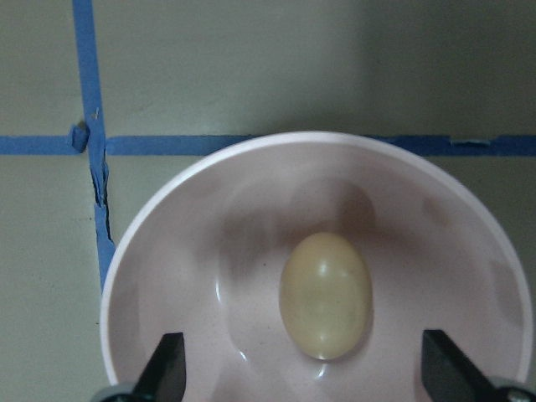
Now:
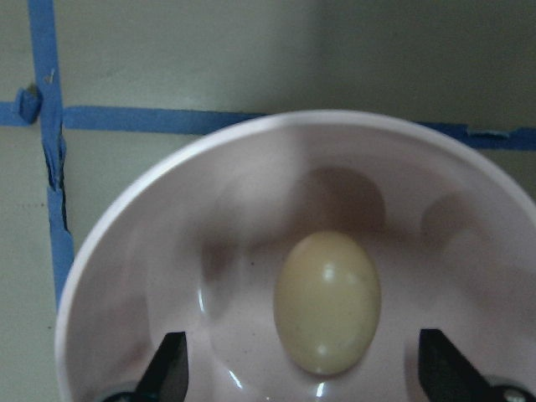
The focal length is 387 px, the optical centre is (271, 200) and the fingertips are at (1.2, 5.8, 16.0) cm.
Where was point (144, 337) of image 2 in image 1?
[171, 326]
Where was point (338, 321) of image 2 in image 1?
[332, 310]
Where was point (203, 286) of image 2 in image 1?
[221, 284]
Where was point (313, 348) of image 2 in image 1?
[313, 335]
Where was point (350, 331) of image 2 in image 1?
[342, 318]
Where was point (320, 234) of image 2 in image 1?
[317, 235]
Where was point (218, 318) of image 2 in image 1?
[235, 312]
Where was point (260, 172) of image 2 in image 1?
[264, 182]
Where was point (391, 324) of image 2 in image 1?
[386, 314]
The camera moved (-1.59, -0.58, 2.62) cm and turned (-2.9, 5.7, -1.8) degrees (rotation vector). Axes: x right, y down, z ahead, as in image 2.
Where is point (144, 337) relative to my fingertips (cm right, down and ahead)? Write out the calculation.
Same point in image 1: (171, 326)
Lens distortion: small
Corrected for the turn = (171, 326) rotated by (2.9, -5.7, 1.8) degrees = (127, 304)
Disparity in y = 304 − 337 = -33 px
Pixels from centre = 304 − 200 = 104 px
Depth = (focal length × move down − pixels from centre × move ahead) / disparity = (387 × (-0.58) − 104 × 2.62) / (-33) = (-224.46 − 272.48) / (-33) = -496.94 / (-33) = 15.1 cm
Right of the camera = (x − centre x) × depth / focal length = (144 − 271) × 15.1 / 387 = -5.0 cm
Down from the camera = (y − centre y) × depth / focal length = (337 − 200) × 15.1 / 387 = 5.3 cm
Offset = (right, down, depth) − fingertips = (-5.0, 5.3, 15.1) − (1.2, 5.8, 16.0) = (-6.2, -0.5, -0.9) cm
Would closing now pinch that exact spot? no
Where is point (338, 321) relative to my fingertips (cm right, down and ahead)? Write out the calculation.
Same point in image 1: (332, 310)
Lens distortion: small
Corrected for the turn = (332, 310) rotated by (2.9, -5.7, 1.8) degrees = (289, 289)
Disparity in x = 289 − 338 = -49 px
Pixels from centre = 289 − 271 = 18 px
Depth = (focal length × move right − pixels from centre × move ahead) / disparity = (387 × (-1.59) − 18 × 2.62) / (-49) = (-615.33 − 47.16) / (-49) = -662.49 / (-49) = 13.5 cm
Right of the camera = (x − centre x) × depth / focal length = (338 − 271) × 13.5 / 387 = 2.3 cm
Down from the camera = (y − centre y) × depth / focal length = (321 − 200) × 13.5 / 387 = 4.2 cm
Offset = (right, down, depth) − fingertips = (2.3, 4.2, 13.5) − (1.2, 5.8, 16.0) = (1.1, -1.6, -2.5) cm
Would closing now pinch that exact spot? no
